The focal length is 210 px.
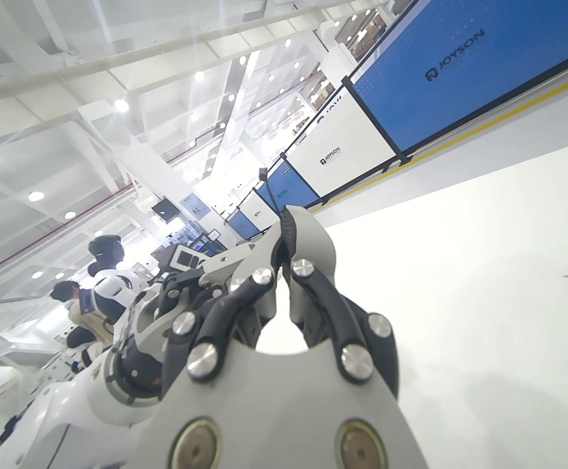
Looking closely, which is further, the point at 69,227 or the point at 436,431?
the point at 69,227

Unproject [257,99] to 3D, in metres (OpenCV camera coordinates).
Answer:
(-1.066, -4.560, 7.226)

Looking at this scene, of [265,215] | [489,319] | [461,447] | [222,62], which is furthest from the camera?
[222,62]

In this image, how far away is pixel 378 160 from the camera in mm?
2451

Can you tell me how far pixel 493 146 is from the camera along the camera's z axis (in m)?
1.379

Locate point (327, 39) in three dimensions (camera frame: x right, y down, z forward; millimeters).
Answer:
(1505, -6883, 7414)

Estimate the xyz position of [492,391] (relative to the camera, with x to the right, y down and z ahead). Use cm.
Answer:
(16.6, 13.6, 16.1)

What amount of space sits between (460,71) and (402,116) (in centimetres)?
49.0

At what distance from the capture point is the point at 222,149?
695.3cm

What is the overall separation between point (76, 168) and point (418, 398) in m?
7.767

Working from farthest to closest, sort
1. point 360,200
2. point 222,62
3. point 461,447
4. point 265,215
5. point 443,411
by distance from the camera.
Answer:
point 222,62 > point 265,215 > point 360,200 > point 443,411 > point 461,447

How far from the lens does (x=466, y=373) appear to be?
18.0cm

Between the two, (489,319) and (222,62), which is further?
(222,62)

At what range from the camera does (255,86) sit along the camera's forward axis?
695.0cm

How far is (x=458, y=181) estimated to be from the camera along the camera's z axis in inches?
53.70

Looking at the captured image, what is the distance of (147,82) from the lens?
4523mm

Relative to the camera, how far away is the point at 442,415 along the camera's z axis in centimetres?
17.0

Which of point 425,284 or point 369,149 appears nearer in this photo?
point 425,284

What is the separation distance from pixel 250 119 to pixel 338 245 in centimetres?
788.1

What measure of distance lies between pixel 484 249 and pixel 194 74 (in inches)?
267.89

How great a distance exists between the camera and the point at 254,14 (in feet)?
19.459

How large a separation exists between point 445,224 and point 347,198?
8.056 feet

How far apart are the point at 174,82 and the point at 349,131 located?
5.130m
